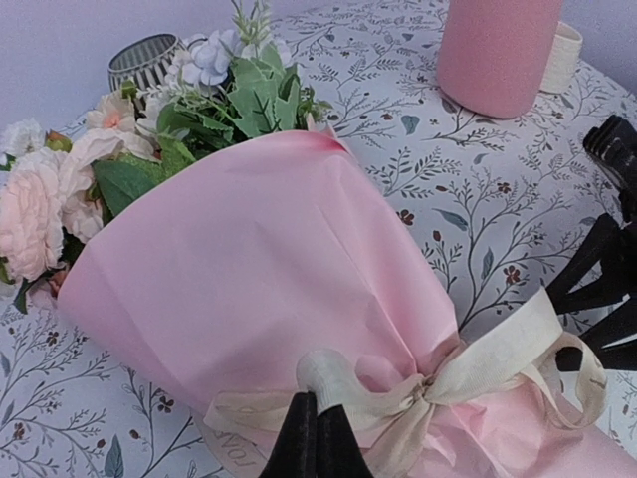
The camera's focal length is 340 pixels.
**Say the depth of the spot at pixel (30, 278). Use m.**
About 0.158m from the camera.

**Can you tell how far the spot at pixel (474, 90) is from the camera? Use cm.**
30.1cm.

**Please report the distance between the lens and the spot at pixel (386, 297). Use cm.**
15.9cm or so.

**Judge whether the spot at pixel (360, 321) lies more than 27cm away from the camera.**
No

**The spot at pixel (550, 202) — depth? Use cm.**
It's about 25.9cm away.

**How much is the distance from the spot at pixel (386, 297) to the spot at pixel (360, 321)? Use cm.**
About 1.7cm, straight-line.

